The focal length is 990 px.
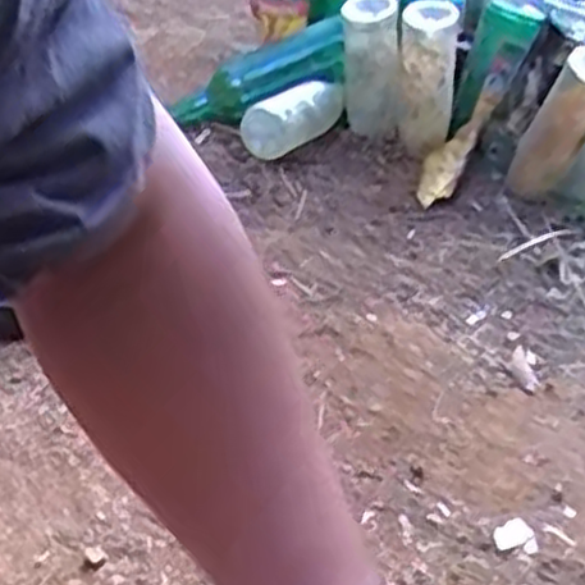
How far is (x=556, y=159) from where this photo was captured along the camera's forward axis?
1.076 m

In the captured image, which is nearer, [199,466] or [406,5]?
[199,466]

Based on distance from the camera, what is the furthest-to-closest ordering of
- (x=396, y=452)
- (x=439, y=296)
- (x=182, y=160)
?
1. (x=439, y=296)
2. (x=396, y=452)
3. (x=182, y=160)

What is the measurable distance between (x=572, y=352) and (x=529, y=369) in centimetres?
6.7

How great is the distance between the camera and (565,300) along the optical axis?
0.978m

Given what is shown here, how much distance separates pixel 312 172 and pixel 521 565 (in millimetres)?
554

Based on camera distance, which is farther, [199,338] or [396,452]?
[396,452]

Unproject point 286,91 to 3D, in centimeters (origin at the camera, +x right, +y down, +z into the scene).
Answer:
(-0.8, -22.3, 111.7)

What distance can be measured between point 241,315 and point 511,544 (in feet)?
1.282

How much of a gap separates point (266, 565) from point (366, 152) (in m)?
0.820

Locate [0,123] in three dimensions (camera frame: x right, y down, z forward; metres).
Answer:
(-0.073, -0.042, 0.247)

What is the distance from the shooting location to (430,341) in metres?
0.876

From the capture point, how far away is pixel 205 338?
1.266ft

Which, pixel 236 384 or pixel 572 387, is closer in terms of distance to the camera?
pixel 236 384

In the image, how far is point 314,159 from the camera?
1119mm

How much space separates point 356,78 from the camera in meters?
1.147

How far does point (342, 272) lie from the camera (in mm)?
980

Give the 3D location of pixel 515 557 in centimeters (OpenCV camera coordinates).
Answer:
(15.3, 18.2, 67.2)

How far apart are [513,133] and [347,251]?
0.809 feet

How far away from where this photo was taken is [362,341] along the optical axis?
0.871 meters

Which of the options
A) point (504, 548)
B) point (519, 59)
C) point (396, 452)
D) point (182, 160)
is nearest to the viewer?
point (182, 160)

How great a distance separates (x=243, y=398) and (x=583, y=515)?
0.418m

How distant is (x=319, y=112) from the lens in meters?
1.100
